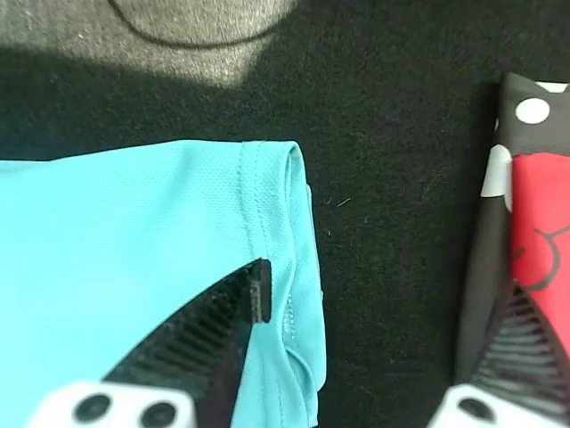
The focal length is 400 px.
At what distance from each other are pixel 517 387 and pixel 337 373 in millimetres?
131

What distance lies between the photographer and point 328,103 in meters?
0.18

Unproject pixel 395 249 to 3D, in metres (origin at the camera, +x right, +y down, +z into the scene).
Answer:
(0.048, 0.017, 0.191)

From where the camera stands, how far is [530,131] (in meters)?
0.16

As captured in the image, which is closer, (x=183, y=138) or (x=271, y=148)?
(x=271, y=148)

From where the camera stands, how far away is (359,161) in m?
0.18

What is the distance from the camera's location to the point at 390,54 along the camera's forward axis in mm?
176

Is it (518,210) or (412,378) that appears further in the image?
(412,378)

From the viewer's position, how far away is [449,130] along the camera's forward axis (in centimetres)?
18.1

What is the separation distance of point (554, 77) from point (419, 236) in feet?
0.30

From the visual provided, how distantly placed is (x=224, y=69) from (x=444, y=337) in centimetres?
16.5

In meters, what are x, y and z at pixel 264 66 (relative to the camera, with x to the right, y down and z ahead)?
(-0.013, -0.065, 0.178)

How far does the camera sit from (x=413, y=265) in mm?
193

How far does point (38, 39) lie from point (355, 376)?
0.711ft

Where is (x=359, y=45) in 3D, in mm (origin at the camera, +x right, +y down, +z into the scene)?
(28, -74, 176)

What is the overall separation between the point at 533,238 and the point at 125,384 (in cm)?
14.5

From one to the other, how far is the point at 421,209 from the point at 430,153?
0.03 meters

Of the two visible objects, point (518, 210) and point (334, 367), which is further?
point (334, 367)

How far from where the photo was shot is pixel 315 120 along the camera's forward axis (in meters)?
0.18

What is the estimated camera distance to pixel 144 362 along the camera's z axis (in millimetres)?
87

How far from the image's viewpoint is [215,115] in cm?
18.2
